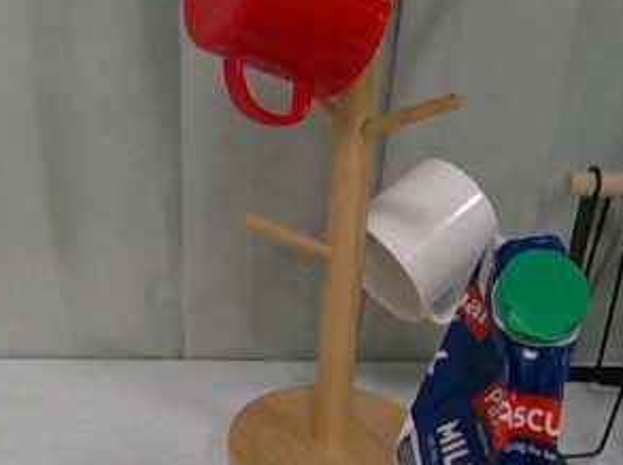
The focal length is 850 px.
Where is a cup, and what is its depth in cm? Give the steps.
Position in the image: (432, 221)
Endpoints: (386, 307), (460, 171)
Span in the image = sqrt((460 - 386)**2 + (307 - 171)**2) = 155 px
Real span ~ 9.1 cm
Depth = focal length * real span / span in the image = 850 * 9.1 / 155 = 49.9 cm
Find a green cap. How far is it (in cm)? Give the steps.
Position in the image: (541, 296)
Endpoints: (498, 280), (586, 310)
Span in the image = sqrt((586 - 498)**2 + (310 - 280)**2) = 93 px
Real span ~ 3.0 cm
Depth = focal length * real span / span in the image = 850 * 3.0 / 93 = 27.4 cm
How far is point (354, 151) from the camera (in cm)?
42.5
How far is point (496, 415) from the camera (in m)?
0.313
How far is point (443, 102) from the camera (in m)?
0.370
